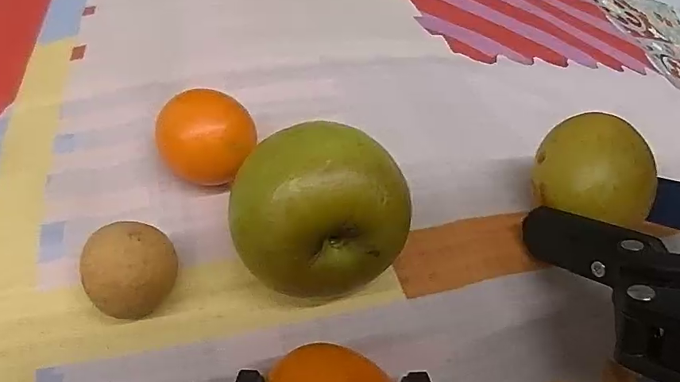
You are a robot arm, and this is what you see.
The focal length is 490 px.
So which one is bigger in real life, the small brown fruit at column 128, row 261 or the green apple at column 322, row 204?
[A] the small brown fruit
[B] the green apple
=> B
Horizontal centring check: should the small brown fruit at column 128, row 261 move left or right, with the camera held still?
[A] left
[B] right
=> B
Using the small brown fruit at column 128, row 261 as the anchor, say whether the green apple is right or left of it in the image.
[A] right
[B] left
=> A
